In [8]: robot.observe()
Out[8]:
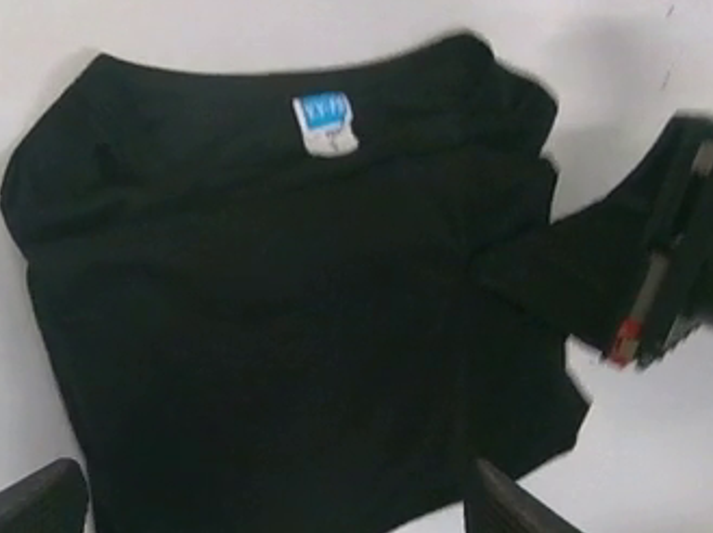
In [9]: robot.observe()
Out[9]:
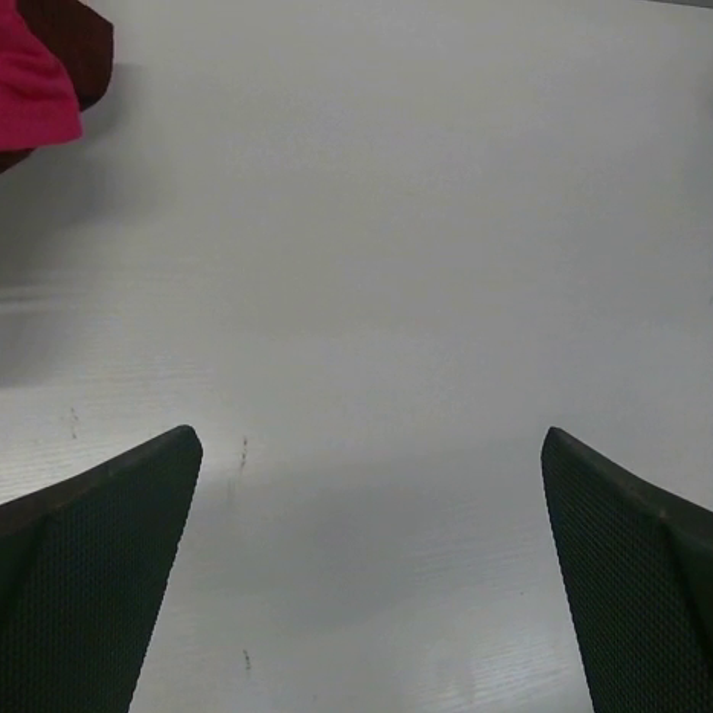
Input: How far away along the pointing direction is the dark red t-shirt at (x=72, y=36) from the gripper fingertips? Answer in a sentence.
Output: The gripper's remaining advance to be level with the dark red t-shirt at (x=72, y=36) is 11.2 inches.
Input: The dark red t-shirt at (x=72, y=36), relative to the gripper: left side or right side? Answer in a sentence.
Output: The dark red t-shirt at (x=72, y=36) lies to the gripper's left.
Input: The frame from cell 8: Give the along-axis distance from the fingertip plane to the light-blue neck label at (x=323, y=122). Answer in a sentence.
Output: The gripper's remaining advance to be level with the light-blue neck label at (x=323, y=122) is 9.1 inches.
